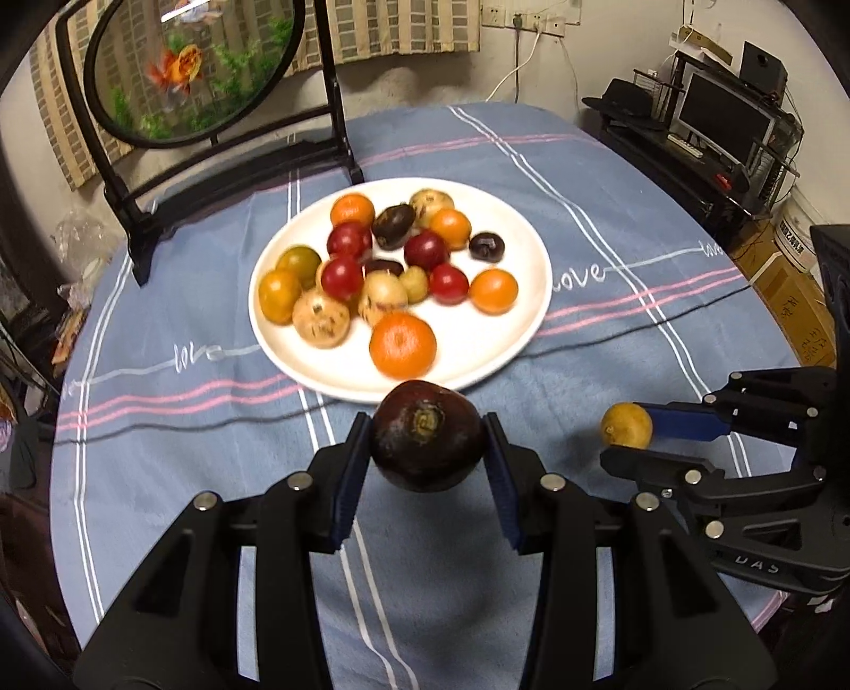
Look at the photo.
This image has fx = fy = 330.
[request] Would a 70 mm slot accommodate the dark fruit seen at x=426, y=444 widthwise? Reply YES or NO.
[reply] YES
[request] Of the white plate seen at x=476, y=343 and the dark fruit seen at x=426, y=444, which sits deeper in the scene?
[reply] the white plate
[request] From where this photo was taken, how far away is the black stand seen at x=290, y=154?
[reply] 377 mm
